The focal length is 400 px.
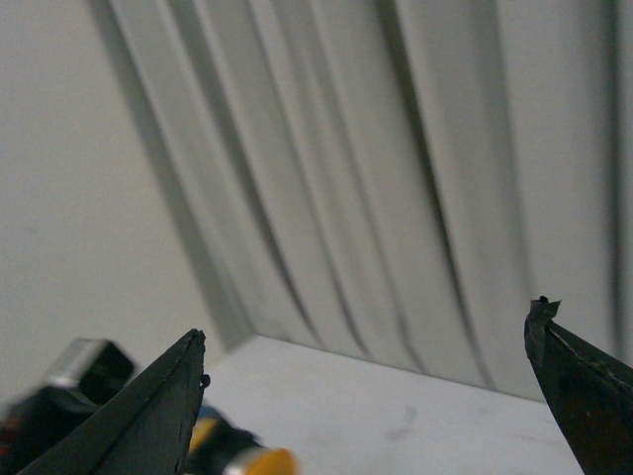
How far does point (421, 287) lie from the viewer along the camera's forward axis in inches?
21.72

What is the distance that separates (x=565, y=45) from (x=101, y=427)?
0.401 m

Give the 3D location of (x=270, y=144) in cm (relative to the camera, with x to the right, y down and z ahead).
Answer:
(-7.4, -15.6, 63.0)

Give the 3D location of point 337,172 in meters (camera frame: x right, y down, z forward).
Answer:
(0.030, -0.100, 0.568)

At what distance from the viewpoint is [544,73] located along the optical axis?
0.335 metres

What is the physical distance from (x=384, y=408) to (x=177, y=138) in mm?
654

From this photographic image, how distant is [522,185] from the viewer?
15.32 inches

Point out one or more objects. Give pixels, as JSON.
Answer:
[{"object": "yellow button", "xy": [273, 463]}]

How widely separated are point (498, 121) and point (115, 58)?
754mm

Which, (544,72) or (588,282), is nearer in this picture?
(544,72)

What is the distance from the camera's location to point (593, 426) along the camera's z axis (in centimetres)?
7.8

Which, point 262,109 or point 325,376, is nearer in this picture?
point 262,109

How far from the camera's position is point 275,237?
0.754 meters

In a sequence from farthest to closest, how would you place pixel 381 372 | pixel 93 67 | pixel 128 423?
pixel 93 67
pixel 381 372
pixel 128 423

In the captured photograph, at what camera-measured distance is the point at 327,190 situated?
23.38 inches

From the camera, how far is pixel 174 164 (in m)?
0.867

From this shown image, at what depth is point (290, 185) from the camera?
2.123ft

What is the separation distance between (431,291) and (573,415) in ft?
1.551
